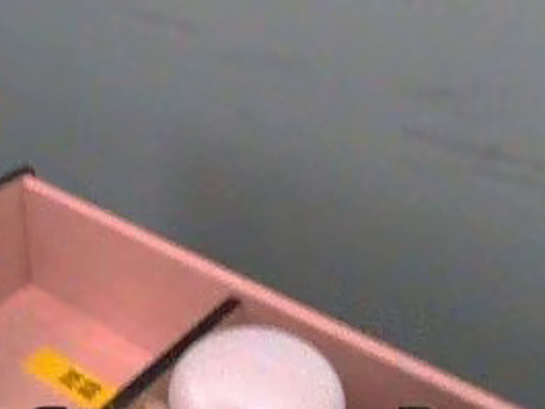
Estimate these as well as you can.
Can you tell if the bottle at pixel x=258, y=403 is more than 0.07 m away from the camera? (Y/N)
Y

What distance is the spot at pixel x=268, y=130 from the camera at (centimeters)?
36.0 cm

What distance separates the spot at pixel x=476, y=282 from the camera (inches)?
13.4 in

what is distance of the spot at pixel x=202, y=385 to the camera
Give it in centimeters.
15.8 cm

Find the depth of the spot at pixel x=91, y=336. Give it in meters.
0.323 m

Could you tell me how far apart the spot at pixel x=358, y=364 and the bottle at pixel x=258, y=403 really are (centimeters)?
10.7 cm

